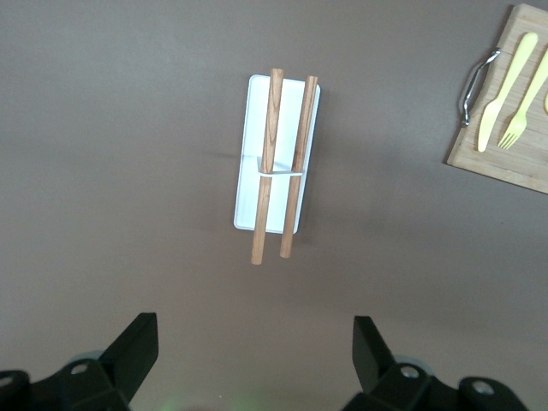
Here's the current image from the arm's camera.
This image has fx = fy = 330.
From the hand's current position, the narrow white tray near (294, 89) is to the right.
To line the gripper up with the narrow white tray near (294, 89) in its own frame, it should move 35mm to the right and 210mm up.
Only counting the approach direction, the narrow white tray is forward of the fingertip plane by 347mm.
